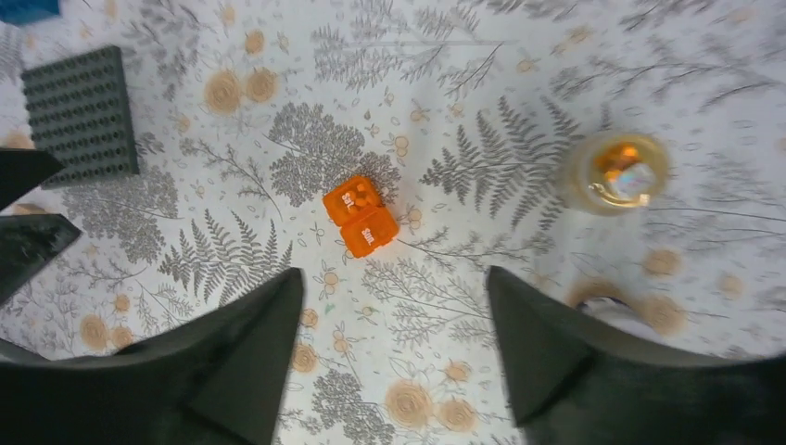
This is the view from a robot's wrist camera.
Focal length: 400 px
physical length of the small orange box @ x=353, y=197: 4.4cm
the small orange box @ x=353, y=197_width: 2.8cm
the dark grey studded plate @ x=74, y=87 observed depth: 40.6cm
